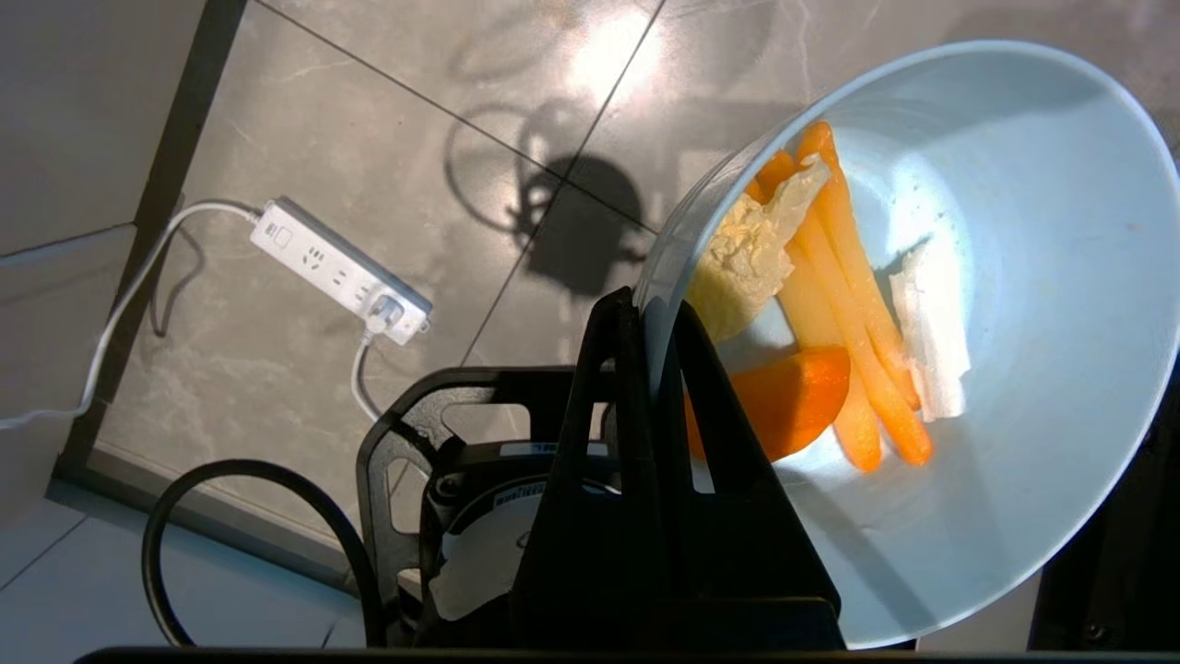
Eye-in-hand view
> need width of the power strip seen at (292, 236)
0.06m.
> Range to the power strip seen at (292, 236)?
0.67m.
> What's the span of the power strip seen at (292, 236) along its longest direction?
0.22m.
